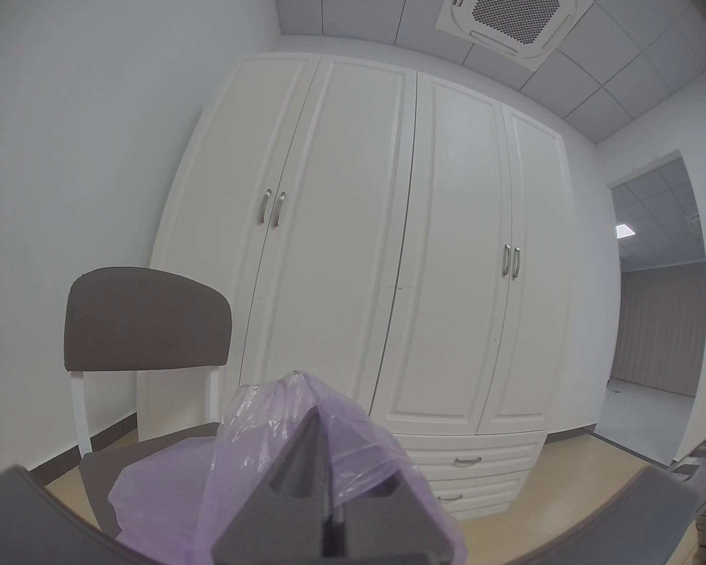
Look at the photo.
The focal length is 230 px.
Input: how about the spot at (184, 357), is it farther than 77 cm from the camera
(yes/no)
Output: no
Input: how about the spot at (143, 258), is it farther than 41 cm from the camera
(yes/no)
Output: yes
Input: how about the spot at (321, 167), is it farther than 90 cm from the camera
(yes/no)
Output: no
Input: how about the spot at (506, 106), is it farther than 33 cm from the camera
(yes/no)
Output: yes
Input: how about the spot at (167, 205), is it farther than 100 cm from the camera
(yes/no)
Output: no
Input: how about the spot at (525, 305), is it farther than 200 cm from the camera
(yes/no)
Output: no
